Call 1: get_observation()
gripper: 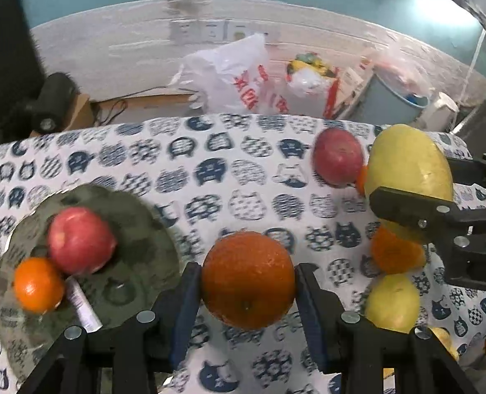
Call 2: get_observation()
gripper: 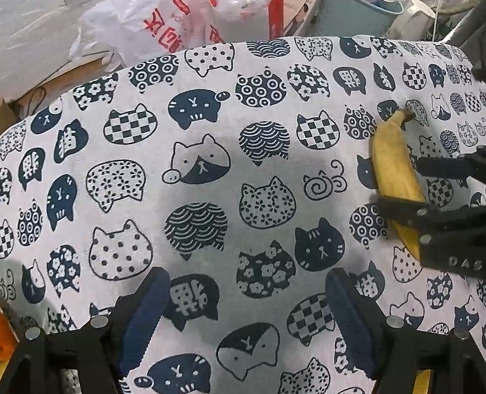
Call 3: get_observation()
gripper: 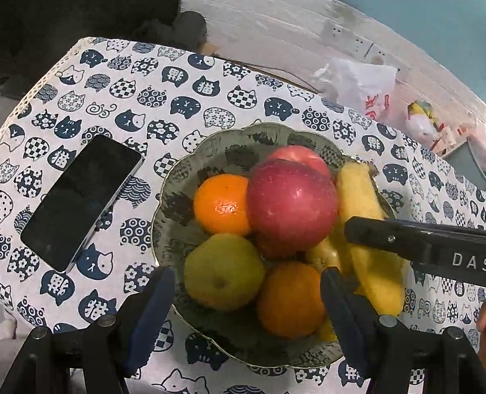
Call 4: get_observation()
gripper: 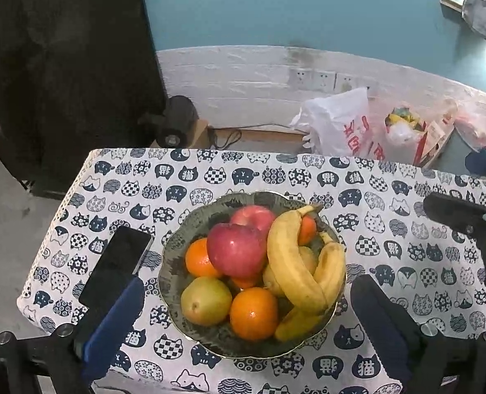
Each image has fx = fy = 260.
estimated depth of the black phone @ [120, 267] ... 36.3 cm.
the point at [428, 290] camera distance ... 30.4 cm.
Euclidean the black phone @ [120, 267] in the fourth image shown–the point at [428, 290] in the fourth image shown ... 49.7 cm.
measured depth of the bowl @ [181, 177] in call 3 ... 24.6 cm.
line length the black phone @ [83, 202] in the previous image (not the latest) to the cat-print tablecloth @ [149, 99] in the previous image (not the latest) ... 16.9 cm.
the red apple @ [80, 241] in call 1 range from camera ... 20.6 cm.
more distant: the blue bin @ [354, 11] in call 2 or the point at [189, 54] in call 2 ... The blue bin @ [354, 11] in call 2.
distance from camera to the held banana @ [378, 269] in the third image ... 15.7 cm.
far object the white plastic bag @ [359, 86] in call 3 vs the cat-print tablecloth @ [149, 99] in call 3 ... The white plastic bag.
